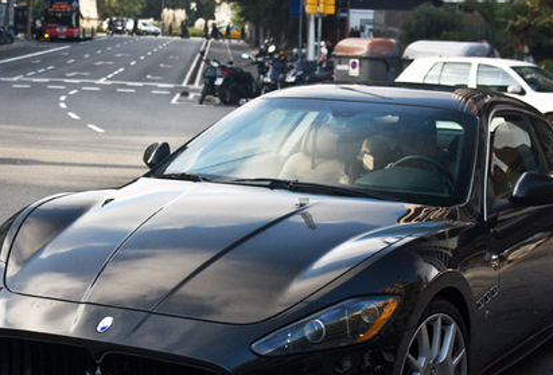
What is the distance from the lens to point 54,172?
516 inches

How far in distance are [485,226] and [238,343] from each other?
4.94ft

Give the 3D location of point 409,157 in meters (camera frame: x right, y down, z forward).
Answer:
(0.60, -0.13, 4.84)

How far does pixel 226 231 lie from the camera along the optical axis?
13.3 feet

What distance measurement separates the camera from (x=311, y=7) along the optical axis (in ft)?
113

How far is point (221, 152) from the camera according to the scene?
5183 millimetres

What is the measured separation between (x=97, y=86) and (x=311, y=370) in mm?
31629

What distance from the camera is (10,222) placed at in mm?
4406

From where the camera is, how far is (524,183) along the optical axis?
478 cm

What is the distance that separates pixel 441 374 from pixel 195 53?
65497mm

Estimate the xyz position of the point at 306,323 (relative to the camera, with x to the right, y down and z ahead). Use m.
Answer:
(0.10, 0.45, 3.50)

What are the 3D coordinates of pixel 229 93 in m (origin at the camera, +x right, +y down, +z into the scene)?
(-1.25, -2.50, 28.34)

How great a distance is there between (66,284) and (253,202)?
0.99 m

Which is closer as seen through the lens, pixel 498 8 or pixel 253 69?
pixel 498 8

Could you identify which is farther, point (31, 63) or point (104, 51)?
point (104, 51)

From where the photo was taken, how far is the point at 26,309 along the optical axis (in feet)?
12.1

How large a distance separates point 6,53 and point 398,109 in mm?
58617

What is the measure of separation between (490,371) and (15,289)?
209 cm

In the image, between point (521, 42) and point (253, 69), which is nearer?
point (521, 42)

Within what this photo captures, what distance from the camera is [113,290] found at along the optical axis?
3679 mm

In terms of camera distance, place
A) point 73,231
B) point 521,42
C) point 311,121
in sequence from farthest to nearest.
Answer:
point 521,42 → point 311,121 → point 73,231

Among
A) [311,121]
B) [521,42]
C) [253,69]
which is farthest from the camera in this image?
[253,69]

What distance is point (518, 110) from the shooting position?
563 centimetres
